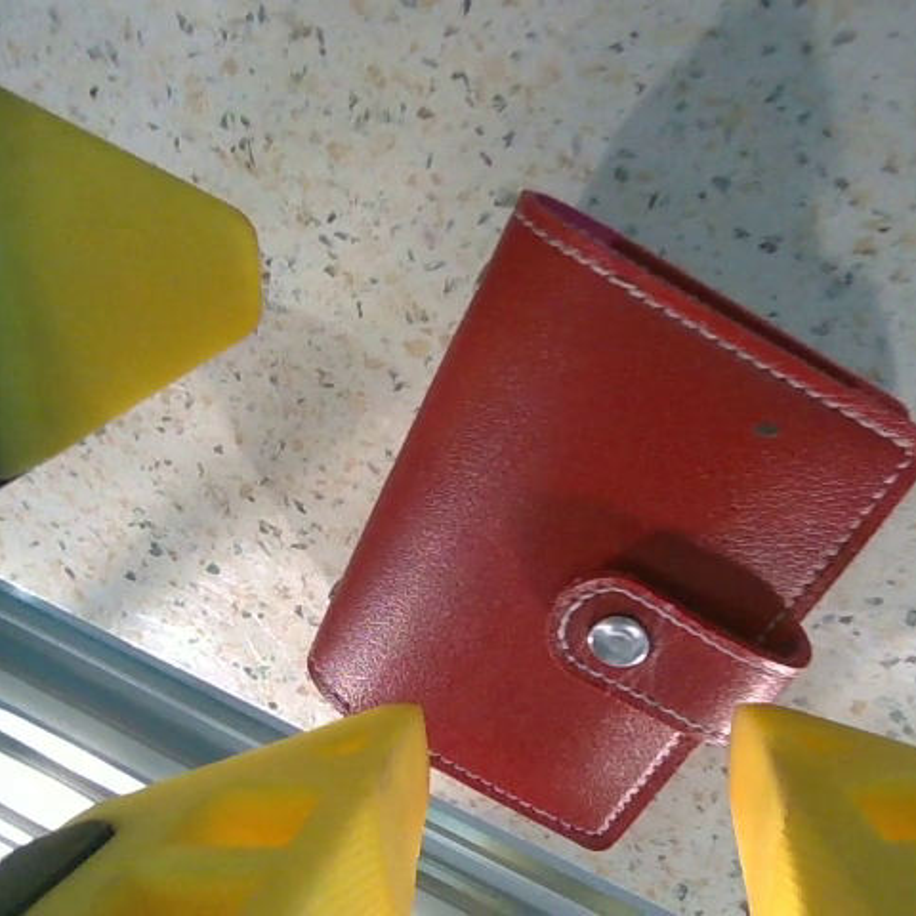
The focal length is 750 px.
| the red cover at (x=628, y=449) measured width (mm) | 76 |
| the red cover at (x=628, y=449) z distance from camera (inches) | 5 |
